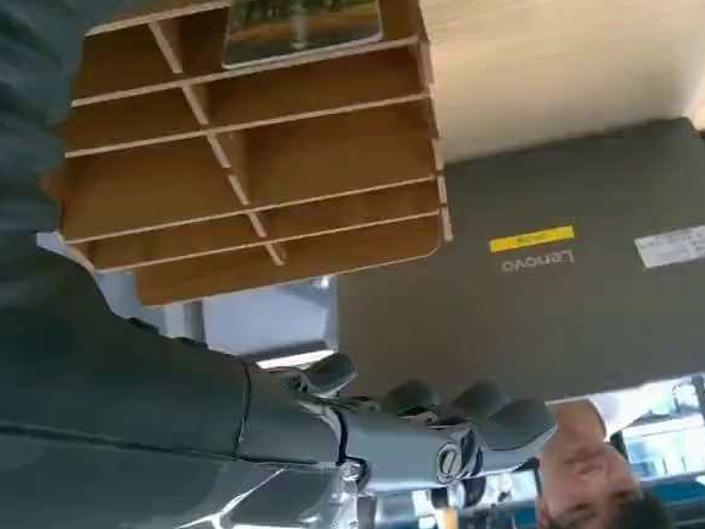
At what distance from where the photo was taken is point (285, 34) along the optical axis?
18.6cm

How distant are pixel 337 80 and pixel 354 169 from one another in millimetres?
51

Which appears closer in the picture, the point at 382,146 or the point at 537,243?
the point at 382,146

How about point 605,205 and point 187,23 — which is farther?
point 605,205

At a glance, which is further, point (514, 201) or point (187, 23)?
point (514, 201)

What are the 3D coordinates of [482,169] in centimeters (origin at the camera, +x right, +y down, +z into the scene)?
(12.7, -9.2, 50.2)

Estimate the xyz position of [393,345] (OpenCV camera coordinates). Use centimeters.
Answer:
(3.5, 6.7, 43.6)

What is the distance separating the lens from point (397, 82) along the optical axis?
241mm

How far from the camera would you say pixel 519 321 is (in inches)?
16.39

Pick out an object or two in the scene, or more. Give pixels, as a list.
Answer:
- glossy card (304,17)

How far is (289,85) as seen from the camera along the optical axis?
24.9 centimetres

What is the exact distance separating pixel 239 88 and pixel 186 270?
0.435ft

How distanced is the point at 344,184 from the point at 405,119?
0.172 feet

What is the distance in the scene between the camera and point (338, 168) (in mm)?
284

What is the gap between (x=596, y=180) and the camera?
1.520ft

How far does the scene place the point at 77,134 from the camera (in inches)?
9.99

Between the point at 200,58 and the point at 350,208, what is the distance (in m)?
0.109

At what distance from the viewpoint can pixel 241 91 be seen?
25.1cm
